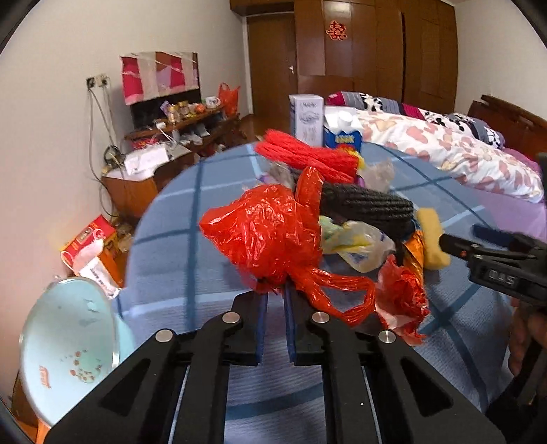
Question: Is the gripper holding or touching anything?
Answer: Its black prongs reach up to a crumpled red item, but it isn't clear whether they are gripping it.

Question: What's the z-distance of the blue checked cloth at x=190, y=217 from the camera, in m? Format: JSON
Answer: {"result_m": 0.277}

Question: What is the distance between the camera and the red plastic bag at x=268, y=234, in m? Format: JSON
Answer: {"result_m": 0.091}

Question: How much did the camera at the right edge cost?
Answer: Can't tell from the photo.

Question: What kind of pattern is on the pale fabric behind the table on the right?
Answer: It has a floral-looking pattern in pinkish tones on a pale background.

